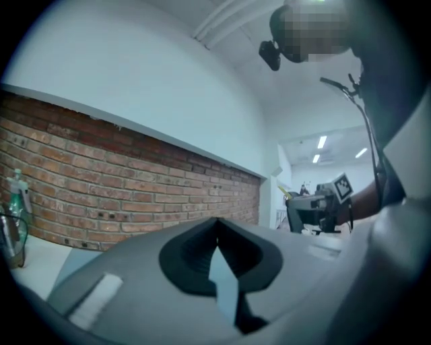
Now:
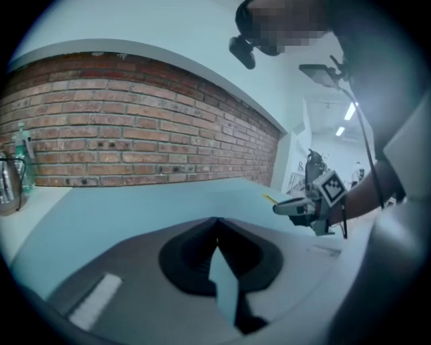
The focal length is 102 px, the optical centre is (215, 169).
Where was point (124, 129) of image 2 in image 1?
[123, 203]
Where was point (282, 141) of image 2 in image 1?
[263, 186]
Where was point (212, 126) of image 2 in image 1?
[200, 191]
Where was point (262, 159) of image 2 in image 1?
[247, 207]
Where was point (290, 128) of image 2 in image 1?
[269, 174]
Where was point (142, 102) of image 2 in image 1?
[138, 177]
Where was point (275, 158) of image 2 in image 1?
[258, 202]
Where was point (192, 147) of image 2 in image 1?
[183, 213]
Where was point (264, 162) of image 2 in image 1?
[248, 209]
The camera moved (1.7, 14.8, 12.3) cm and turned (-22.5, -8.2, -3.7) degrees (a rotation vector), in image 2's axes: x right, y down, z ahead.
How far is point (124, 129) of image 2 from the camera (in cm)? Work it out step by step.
Match in image 1: (123, 203)
Lens distortion: too large to triangulate
Estimated depth: about 36.1 cm
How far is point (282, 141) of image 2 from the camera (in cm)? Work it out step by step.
Match in image 1: (263, 186)
Lens distortion: too large to triangulate
Estimated depth: about 137.6 cm
